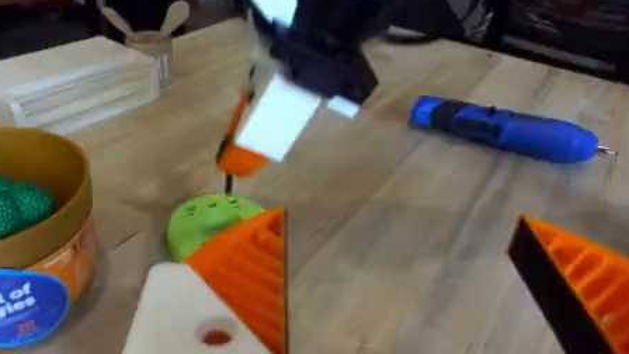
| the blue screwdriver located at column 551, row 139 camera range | 56.7 cm |
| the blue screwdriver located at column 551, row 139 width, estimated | 4.3 cm |
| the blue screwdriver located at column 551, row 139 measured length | 25.4 cm |
